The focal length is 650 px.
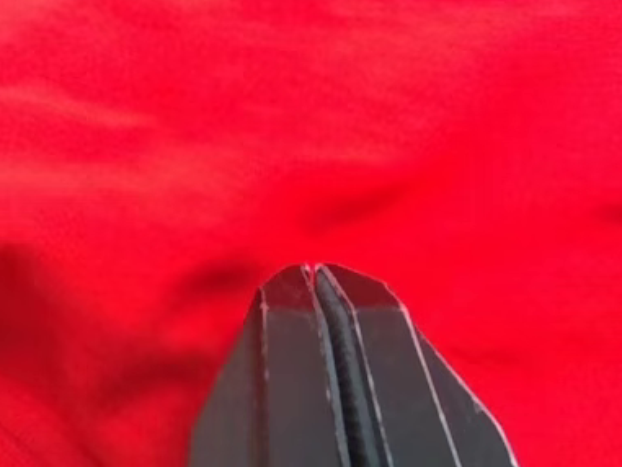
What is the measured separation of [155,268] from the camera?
0.092m

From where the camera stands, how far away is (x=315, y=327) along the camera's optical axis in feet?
0.243

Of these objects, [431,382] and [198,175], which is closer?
[431,382]

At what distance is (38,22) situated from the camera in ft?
0.387

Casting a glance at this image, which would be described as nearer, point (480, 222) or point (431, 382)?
point (431, 382)

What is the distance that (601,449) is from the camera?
0.289 feet

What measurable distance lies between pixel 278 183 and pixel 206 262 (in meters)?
0.018

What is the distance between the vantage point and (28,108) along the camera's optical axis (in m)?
0.107

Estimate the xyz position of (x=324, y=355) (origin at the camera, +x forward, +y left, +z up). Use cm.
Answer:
(7.0, -0.1, -1.3)

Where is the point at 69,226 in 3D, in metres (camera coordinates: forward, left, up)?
(0.091, 0.036, 0.001)

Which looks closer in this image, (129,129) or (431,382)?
(431,382)

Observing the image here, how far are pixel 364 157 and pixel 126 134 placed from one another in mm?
40

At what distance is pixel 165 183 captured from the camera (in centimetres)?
9.9

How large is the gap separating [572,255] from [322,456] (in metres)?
0.065

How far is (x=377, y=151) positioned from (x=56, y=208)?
5.2 cm

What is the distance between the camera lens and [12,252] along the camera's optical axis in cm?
9.0

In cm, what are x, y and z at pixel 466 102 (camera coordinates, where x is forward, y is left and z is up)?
(11.2, -2.6, 2.2)

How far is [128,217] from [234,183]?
0.018m

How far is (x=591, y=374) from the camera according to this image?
0.100 metres

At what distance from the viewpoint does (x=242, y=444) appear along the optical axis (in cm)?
6.1

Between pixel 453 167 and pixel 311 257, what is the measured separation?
0.029 metres
